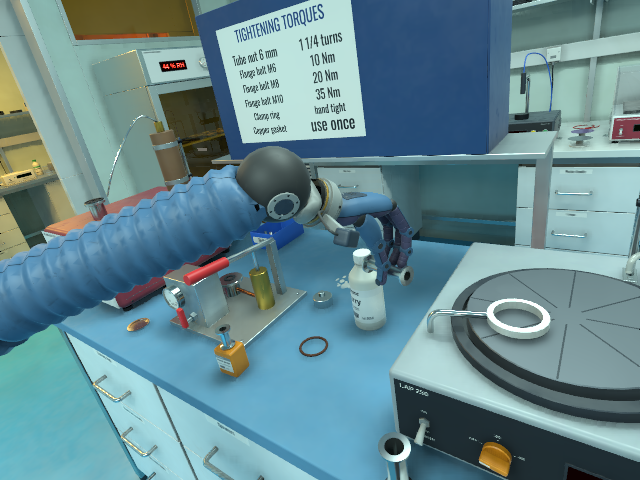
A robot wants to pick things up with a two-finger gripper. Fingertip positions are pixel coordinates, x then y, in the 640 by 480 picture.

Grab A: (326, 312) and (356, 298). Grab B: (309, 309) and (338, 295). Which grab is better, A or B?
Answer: B

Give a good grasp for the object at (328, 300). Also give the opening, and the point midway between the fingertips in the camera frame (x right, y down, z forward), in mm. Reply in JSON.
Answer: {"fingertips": [[310, 304], [336, 299]], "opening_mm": 66, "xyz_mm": [9, 150, 919]}

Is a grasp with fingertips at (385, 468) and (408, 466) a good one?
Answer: No

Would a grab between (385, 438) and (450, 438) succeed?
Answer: No

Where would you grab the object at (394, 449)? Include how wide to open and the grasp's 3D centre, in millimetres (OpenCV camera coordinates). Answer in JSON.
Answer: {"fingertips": [[372, 464], [420, 462]], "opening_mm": 60, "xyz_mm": [96, 281, 477]}

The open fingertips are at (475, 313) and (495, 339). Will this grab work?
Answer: Yes

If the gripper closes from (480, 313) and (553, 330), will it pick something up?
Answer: Yes

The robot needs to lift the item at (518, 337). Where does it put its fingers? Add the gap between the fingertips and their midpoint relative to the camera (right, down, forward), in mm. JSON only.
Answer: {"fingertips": [[486, 329], [554, 321]], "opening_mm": 89, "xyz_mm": [266, 114, 502]}

